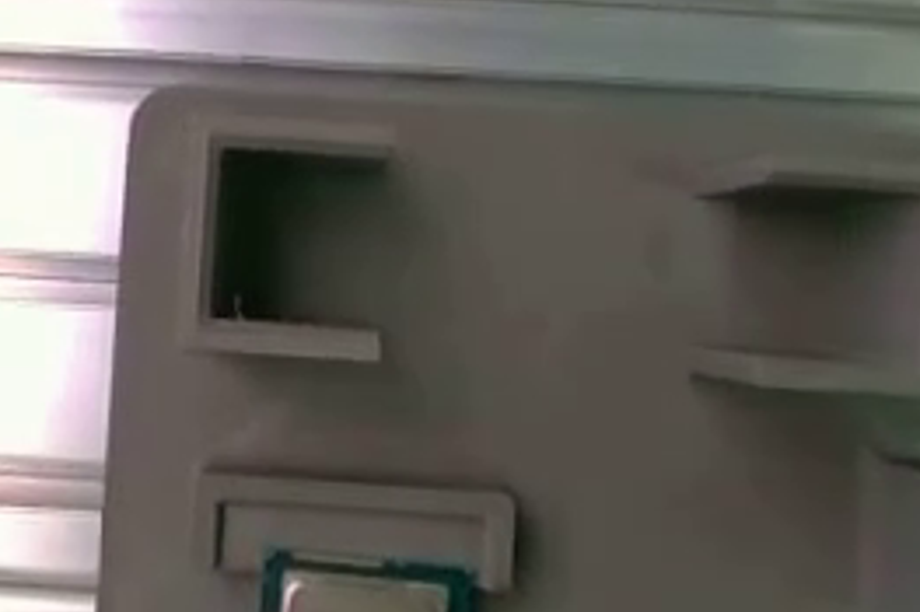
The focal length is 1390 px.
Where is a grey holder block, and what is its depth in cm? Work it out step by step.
Position in the image: (250, 512)
Endpoints: (196, 521), (513, 540)
Size in the image = sqrt((513 - 196)**2 + (540 - 521)**2) = 318 px
True size ~ 5.7 cm
Distance from the camera = focal length * true size / size in the image = 1390 * 5.7 / 318 = 24.9 cm
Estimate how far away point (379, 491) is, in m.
0.250
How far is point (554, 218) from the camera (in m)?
0.263
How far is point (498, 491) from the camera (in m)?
0.260
